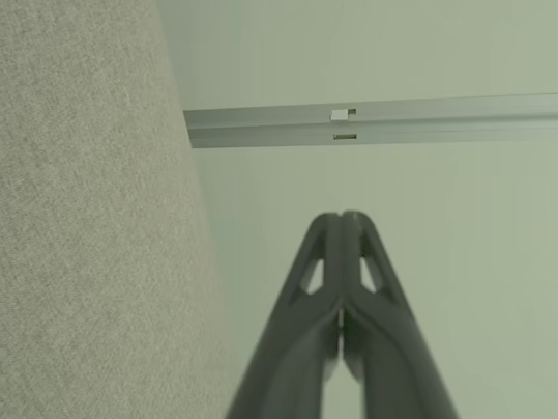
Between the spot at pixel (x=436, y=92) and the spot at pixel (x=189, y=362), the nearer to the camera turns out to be the spot at pixel (x=189, y=362).
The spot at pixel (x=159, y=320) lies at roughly 34.9 cm from the camera.
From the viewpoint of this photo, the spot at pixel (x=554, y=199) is 76.4 cm away.
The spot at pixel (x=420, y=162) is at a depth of 75.9 cm.
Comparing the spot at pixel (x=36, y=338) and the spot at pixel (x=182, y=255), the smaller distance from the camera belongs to the spot at pixel (x=36, y=338).
